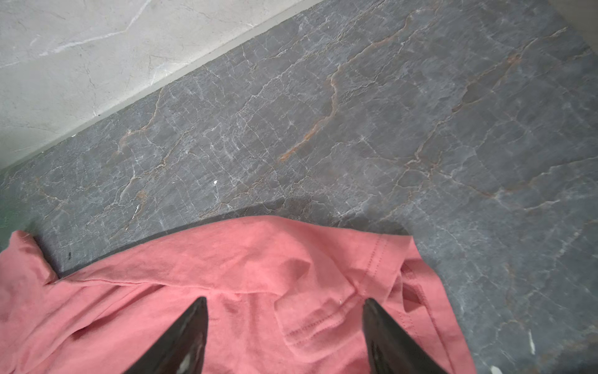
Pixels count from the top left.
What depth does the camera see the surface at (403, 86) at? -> I'd say 216 mm.
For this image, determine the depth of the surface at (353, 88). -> Approximately 229 mm.
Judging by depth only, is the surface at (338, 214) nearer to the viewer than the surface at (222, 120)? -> yes
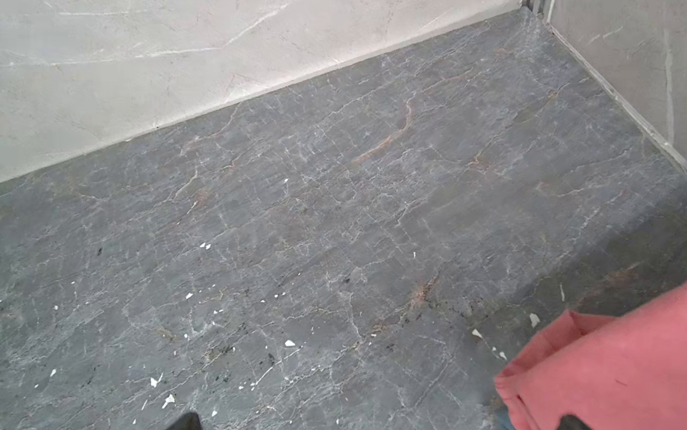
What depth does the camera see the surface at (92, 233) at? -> I'd say 448 mm.
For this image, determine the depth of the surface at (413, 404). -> Approximately 261 mm.
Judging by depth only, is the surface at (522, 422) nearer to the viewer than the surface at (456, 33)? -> yes
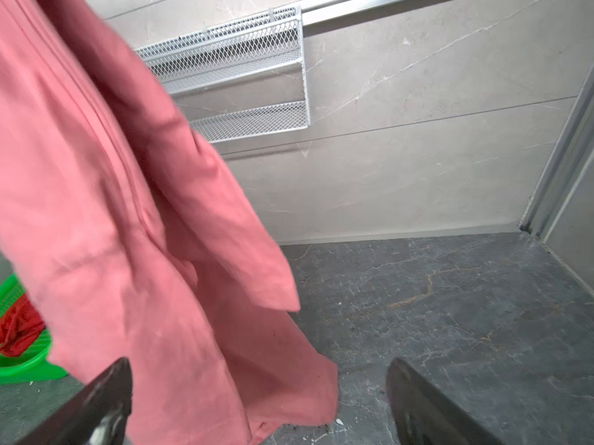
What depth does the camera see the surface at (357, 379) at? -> I'd say 388 mm.
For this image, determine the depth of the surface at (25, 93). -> Approximately 91 mm.
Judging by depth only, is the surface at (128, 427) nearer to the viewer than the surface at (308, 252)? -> yes
